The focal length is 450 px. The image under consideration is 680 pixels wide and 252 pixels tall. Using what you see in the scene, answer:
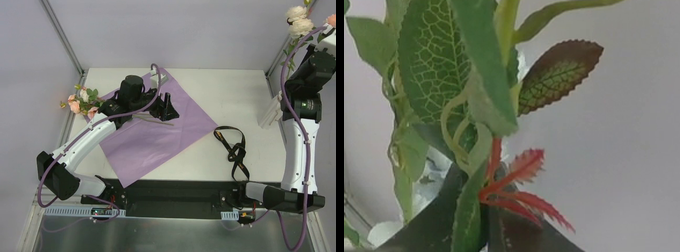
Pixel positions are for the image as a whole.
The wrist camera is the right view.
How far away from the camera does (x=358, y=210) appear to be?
757 millimetres

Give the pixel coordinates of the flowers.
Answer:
(460, 56)

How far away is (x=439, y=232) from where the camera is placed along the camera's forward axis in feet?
0.29

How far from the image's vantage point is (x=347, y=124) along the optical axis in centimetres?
65.6

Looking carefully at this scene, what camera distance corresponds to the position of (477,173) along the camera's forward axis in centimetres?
11.3

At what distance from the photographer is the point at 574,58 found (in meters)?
0.12

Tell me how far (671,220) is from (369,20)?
0.24m

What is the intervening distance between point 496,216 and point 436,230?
1.6 centimetres

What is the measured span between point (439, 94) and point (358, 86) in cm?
50.2

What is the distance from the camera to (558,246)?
8.3 centimetres

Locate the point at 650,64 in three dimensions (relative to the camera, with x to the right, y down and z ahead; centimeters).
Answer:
(8.6, -3.8, 28.7)

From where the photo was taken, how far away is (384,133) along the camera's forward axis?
0.58 m

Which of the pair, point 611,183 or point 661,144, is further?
point 611,183

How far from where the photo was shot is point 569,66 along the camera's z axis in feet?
0.40

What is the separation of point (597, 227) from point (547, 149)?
74 millimetres

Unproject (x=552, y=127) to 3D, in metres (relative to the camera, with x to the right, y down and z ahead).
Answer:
(0.032, 0.001, 0.361)

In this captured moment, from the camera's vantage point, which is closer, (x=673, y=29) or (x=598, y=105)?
(x=673, y=29)
